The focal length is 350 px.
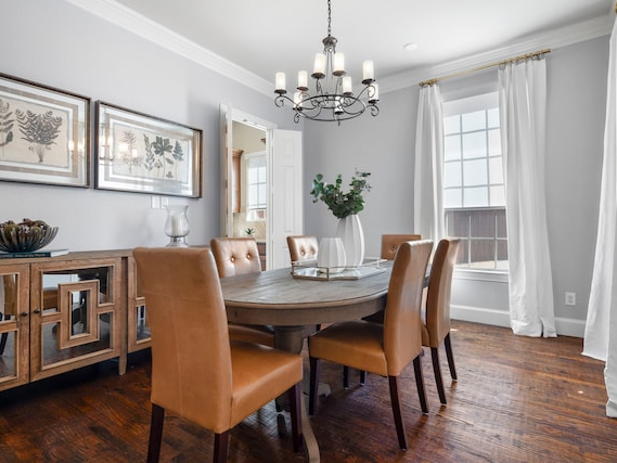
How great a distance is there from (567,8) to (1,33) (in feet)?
13.7

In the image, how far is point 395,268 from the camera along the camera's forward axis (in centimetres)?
158

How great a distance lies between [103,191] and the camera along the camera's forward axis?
2.78 metres

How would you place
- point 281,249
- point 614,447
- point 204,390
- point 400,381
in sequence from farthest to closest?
point 281,249
point 400,381
point 614,447
point 204,390

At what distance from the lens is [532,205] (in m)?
3.26

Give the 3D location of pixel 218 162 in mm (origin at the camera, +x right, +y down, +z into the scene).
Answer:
(-960, -740, 3741)

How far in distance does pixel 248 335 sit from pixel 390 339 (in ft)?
2.75

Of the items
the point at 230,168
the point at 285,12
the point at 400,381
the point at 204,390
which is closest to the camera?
the point at 204,390

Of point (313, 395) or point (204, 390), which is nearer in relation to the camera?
point (204, 390)

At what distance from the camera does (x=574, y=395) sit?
210 centimetres

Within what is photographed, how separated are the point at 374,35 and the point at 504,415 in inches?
124

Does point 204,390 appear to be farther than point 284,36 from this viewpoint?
No

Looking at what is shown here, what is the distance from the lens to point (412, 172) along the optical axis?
4084mm

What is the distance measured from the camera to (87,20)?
2656 mm

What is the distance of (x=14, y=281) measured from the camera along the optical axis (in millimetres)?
1933

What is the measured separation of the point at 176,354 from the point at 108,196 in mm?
2047

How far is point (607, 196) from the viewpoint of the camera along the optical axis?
8.62ft

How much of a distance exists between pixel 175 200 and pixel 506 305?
11.3ft

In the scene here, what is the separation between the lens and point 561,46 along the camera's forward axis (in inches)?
127

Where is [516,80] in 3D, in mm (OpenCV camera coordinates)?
(2004, -1451, 3364)

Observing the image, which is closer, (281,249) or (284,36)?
(284,36)

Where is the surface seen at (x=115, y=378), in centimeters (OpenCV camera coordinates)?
(-131, 100, 239)

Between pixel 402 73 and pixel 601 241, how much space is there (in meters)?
2.64
